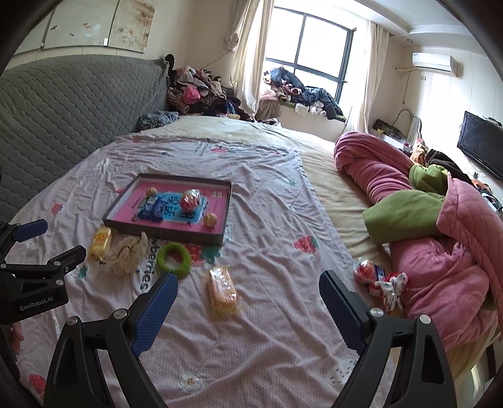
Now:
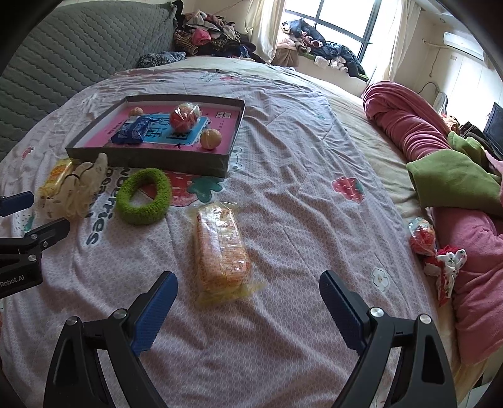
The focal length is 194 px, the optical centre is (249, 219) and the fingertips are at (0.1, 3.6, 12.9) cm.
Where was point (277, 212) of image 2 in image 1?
[254, 268]
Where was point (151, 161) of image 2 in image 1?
[171, 235]
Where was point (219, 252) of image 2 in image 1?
[222, 291]
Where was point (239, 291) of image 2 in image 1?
[233, 310]
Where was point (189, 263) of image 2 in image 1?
[206, 297]
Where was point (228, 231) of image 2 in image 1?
[226, 280]
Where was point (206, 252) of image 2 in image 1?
[215, 291]
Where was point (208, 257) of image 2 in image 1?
[217, 293]
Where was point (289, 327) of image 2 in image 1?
[261, 328]
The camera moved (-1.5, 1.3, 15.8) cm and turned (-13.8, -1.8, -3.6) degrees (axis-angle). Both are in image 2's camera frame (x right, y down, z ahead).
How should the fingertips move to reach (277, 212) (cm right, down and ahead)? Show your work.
Same point in image 1: (254, 268)
Lens distortion: small
Corrected for the turn = (254, 268) rotated by (13.8, 1.8, 3.6) degrees = (258, 221)
Shift in x = 258 − 277 = -19 px
Pixels from centre = 258 − 249 = 9 px
Depth = (focal length × move right − pixels from centre × move ahead) / shift = (194 × (-1.5) − 9 × 15.8) / (-19) = (-291 − 142.2) / (-19) = -433.2 / (-19) = 22.8 cm
Right of the camera = (x − centre x) × depth / focal length = (277 − 249) × 22.8 / 194 = 3.3 cm
Down from the camera = (y − centre y) × depth / focal length = (212 − 219) × 22.8 / 194 = -0.8 cm
Offset = (right, down, depth) − fingertips = (3.3, -0.8, 22.8) − (0.1, 3.6, 12.9) = (3.2, -4.4, 9.9) cm
Would closing now pinch that exact spot? no
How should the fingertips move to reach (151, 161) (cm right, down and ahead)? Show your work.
Same point in image 1: (171, 235)
Lens distortion: too large to triangulate
Depth by eye ≈ 23.3 cm
Right of the camera ≈ -13.5 cm
Down from the camera ≈ -8.1 cm
Offset = (right, down, depth) − fingertips = (-13.5, -8.1, 23.3) − (0.1, 3.6, 12.9) = (-13.6, -11.7, 10.4) cm
Would closing now pinch that exact spot? no
